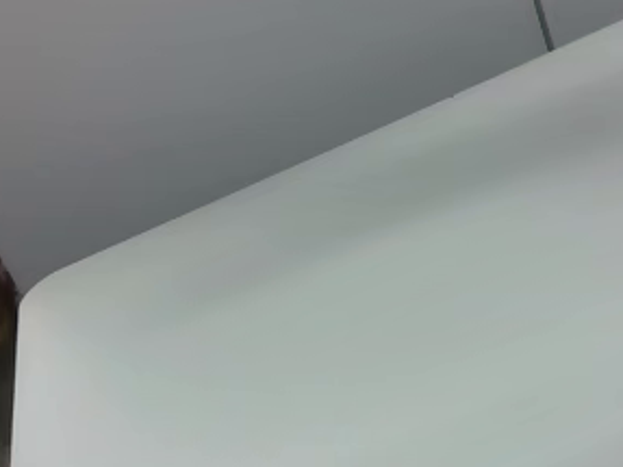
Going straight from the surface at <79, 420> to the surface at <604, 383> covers 25.8 cm.
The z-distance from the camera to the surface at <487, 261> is 59.9 cm.
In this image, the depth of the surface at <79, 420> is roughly 62.1 cm.
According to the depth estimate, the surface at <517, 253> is 59.6 cm from the camera.
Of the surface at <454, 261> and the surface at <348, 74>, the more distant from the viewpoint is the surface at <348, 74>.
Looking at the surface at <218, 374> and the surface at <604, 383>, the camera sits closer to the surface at <604, 383>.
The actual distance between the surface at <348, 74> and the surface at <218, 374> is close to 28.5 cm.
